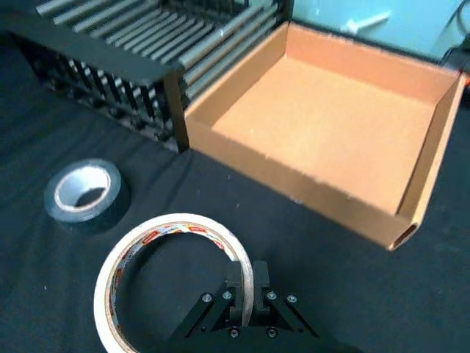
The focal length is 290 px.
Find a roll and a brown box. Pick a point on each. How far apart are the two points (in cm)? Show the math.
Roll: pixel (72, 198), depth ≈ 23.9 cm
Brown box: pixel (340, 123), depth ≈ 30.2 cm
Difference in the image plane ≈ 25.7 cm
Depth difference = 30.2 − 23.9 = 6.3 cm
Straight-line distance = √(difference in the image plane² + depth difference²) = √(25.7² + 6.3²) = 26.5 cm
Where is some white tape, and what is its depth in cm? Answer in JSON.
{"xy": [157, 227], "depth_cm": 19.7}
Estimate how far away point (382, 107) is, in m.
0.317
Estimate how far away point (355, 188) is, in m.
0.252
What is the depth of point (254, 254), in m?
0.217
